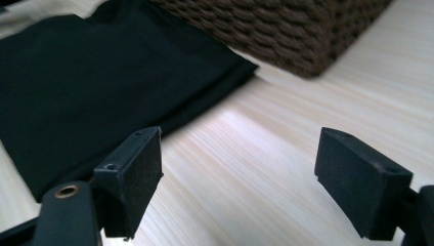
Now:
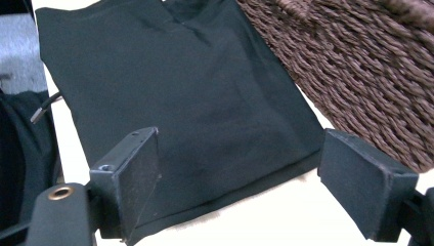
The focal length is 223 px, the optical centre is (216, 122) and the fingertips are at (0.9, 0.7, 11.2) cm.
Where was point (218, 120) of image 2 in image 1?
[134, 69]
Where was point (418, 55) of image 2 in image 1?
out of view
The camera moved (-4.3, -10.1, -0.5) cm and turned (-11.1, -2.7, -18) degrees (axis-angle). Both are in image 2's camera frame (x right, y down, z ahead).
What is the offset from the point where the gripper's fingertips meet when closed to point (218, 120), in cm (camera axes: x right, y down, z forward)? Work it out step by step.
Match in image 1: (134, 69)
Lens distortion: small
Corrected for the turn = (134, 69) rotated by (11.1, 2.7, 18) degrees = (168, -1)
Shift in y = -1 - 120 = -121 px
Pixels from centre = -1 - 122 = -123 px
Depth = (focal length · move down - pixels from centre · move ahead) / shift = (223 · (-10.1) - (-123) · (-0.5)) / (-121) = (-2252.3 - 61.5) / (-121) = -2313.8 / (-121) = 19.1 cm
Right of the camera = (x - centre x) · depth / focal length = (218 - 216) · 19.1 / 223 = 0.2 cm
Down from the camera = (y - centre y) · depth / focal length = (120 - 122) · 19.1 / 223 = -0.2 cm
Offset = (right, down, depth) - fingertips = (0.2, -0.2, 19.1) - (0.9, 0.7, 11.2) = (-0.7, -0.9, 7.9) cm
Between the fingers? no
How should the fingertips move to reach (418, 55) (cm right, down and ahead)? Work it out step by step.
Match in image 1: out of view, so can't triangulate
Estimated depth ≈ 13.3 cm
Right of the camera = (x - centre x) · depth / focal length = (418 - 216) · 13.3 / 223 = 12.0 cm
Down from the camera = (y - centre y) · depth / focal length = (55 - 122) · 13.3 / 223 = -4.0 cm
Offset = (right, down, depth) - fingertips = (12.0, -4.0, 13.3) - (0.9, 0.7, 11.2) = (11.1, -4.7, 2.1) cm
Between the fingers? no
